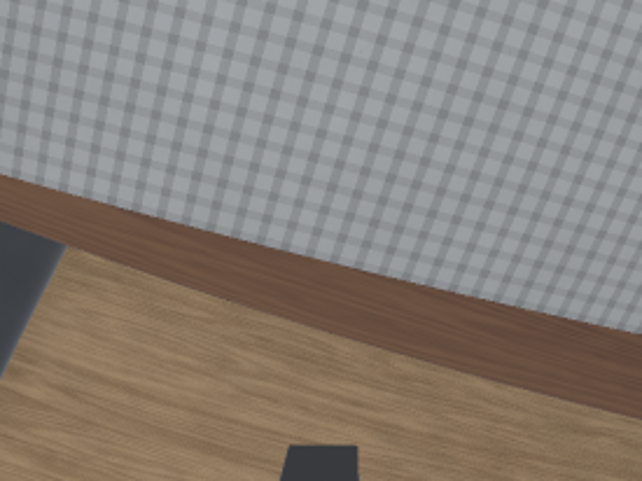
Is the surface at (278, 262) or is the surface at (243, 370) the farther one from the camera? The surface at (243, 370).
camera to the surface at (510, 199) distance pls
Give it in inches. About 15.5 inches.
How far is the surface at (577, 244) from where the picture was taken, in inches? About 16.1 inches.
